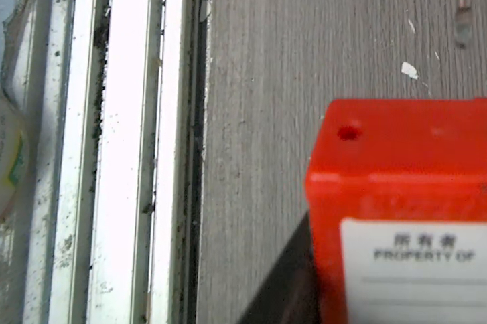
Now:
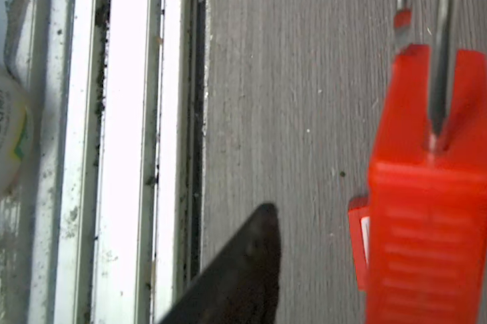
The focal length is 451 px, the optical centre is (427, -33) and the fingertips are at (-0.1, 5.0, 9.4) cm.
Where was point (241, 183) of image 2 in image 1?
[240, 213]
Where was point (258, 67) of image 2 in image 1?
[259, 92]
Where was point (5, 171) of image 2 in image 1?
out of view
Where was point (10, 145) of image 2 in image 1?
[3, 172]
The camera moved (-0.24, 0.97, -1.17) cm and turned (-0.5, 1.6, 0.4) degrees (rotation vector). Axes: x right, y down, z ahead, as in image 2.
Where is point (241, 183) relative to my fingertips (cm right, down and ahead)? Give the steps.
In image 1: (240, 213)
Lens distortion: small
With the camera's turn undone = (240, 213) rotated by (0.5, -1.6, -0.4) degrees = (228, 212)
Shift in y = 212 - 183 = 29 px
Pixels from centre = 212 - (-33) = 245 px
Depth = (focal length * move down - pixels from centre * move ahead) / shift = (451 * 0.97 - 245 * (-1.17)) / 29 = (437.47 - (-286.65)) / 29 = 724.12 / 29 = 25.0 cm
Right of the camera ≈ -10.2 cm
Down from the camera ≈ 11.2 cm
From the fingertips = (right, down, depth) - fingertips = (-10.2, 11.2, 25.0) - (-0.1, 5.0, 9.4) = (-10.1, 6.2, 15.6) cm
Would closing now pinch that exact spot? no
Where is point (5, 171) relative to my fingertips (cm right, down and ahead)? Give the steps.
In image 1: out of view, so can't triangulate
Estimated depth ≈ 22.9 cm
Right of the camera ≈ -21.4 cm
Down from the camera ≈ 9.7 cm
From the fingertips = (right, down, depth) - fingertips = (-21.4, 9.7, 22.9) - (-0.1, 5.0, 9.4) = (-21.3, 4.7, 13.5) cm
Would closing now pinch that exact spot? no
